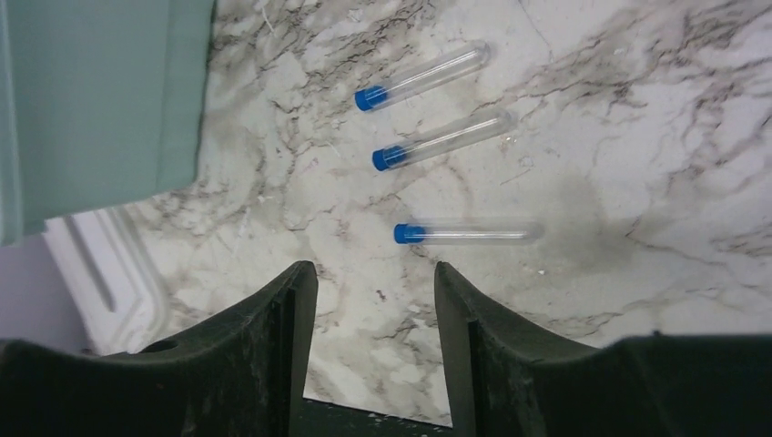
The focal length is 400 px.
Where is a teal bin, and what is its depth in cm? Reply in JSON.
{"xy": [103, 59], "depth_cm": 25.4}
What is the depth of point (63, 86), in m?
0.240
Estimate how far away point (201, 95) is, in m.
0.335
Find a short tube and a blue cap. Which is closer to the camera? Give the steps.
Short tube: at (464, 59), depth ≈ 21.2 cm
Blue cap: at (409, 232), depth ≈ 24.1 cm
Depths: 21.2 < 24.1
Answer: short tube
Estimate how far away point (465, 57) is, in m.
0.212
